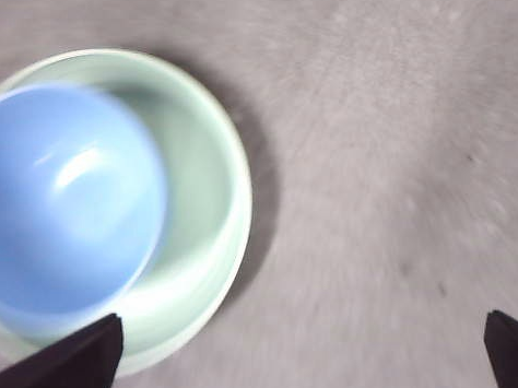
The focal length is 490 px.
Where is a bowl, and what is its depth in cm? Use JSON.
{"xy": [58, 180], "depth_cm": 31.7}
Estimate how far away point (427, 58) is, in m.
0.306
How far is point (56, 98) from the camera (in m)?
0.278
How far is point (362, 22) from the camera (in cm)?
31.2
